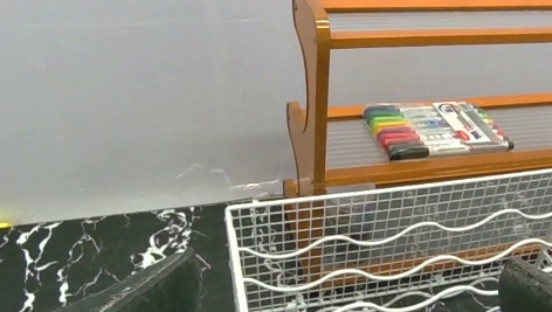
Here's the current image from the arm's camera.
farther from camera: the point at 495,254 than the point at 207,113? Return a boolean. false
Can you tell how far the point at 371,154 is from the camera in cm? ~51.4 cm
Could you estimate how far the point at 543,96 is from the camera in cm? ~62.1 cm
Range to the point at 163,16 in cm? ~60.5 cm
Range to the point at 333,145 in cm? ~53.3 cm
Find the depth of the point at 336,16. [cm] ~46.5 cm
